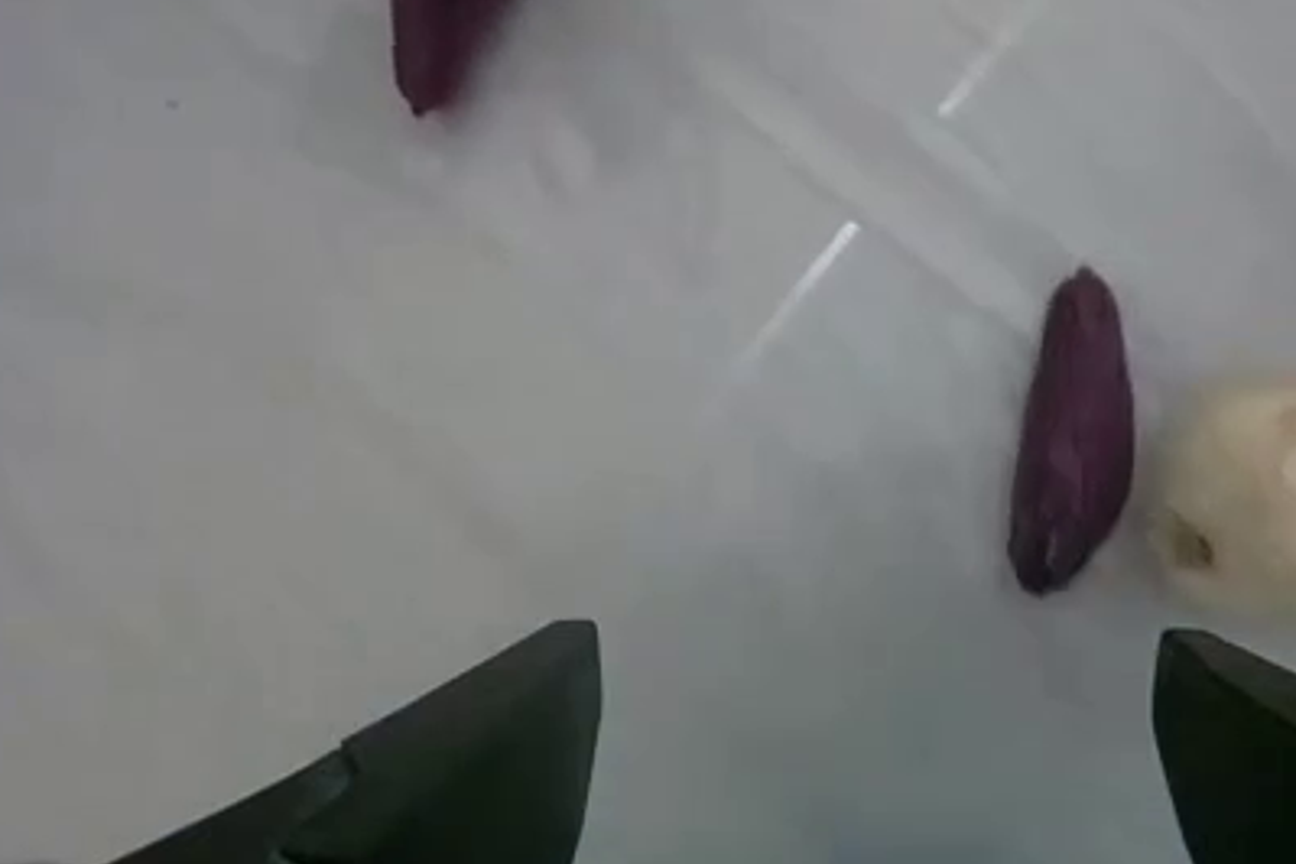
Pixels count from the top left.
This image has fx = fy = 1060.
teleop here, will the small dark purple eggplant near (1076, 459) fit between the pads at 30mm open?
yes
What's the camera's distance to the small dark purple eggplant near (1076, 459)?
In camera coordinates, the small dark purple eggplant near (1076, 459) has a depth of 0.186m.
